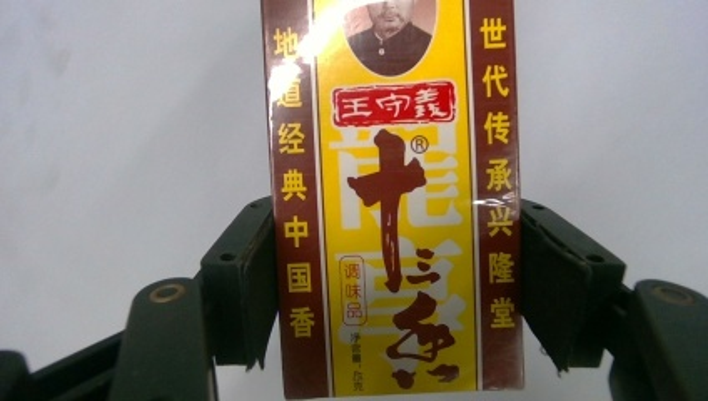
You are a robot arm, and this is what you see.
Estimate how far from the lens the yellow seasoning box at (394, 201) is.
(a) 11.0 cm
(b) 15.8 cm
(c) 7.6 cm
(c)

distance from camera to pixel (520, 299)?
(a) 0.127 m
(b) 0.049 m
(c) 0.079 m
(c)

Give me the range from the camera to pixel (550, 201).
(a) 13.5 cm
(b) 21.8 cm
(a)

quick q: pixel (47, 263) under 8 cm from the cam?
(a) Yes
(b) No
(b)

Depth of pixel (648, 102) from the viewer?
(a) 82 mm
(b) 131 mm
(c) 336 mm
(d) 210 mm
(b)

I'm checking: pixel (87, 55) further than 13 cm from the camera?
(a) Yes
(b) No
(a)

